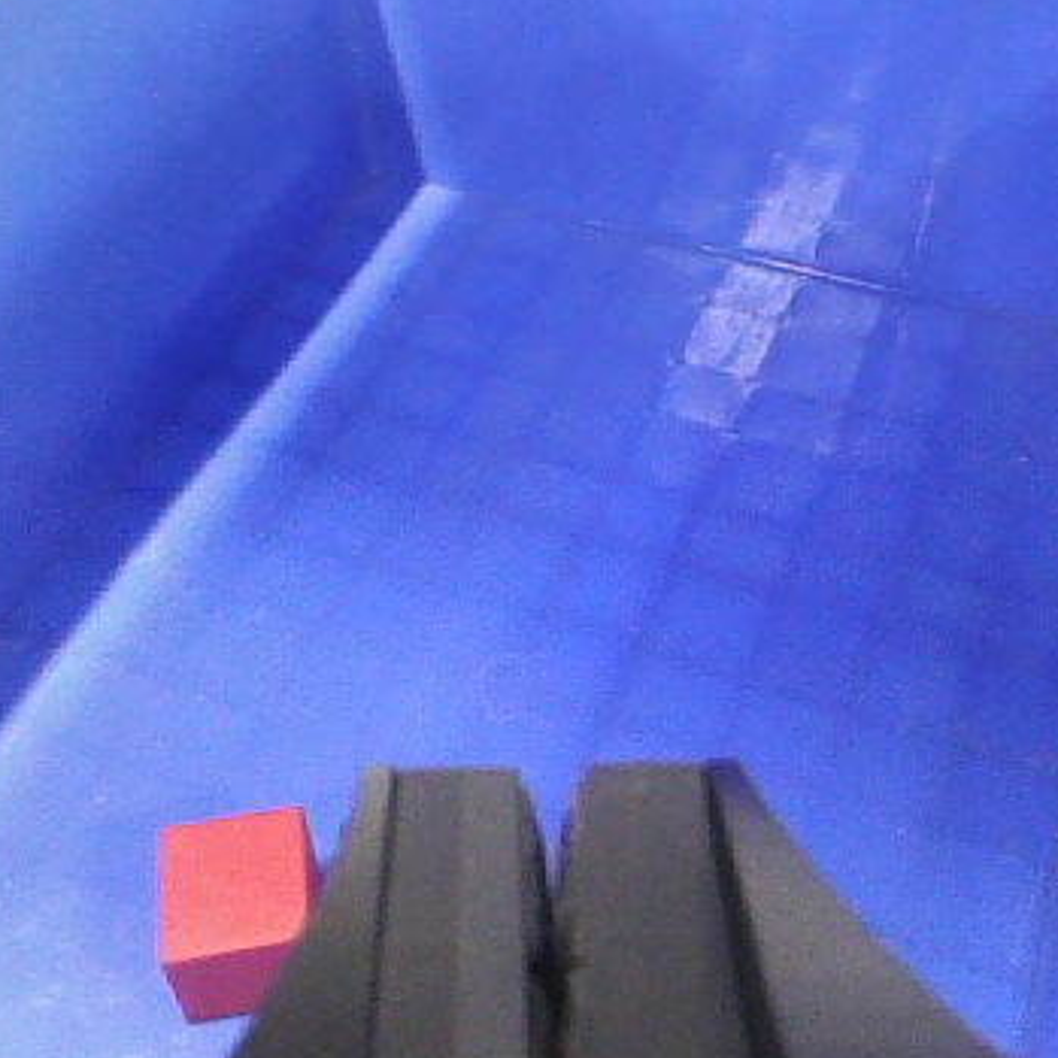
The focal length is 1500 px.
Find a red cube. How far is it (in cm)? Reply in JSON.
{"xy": [237, 874], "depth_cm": 35.8}
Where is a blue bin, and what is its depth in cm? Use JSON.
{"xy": [550, 280], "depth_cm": 56.6}
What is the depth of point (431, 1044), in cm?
8.2
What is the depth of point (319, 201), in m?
0.574
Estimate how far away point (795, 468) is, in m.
0.495
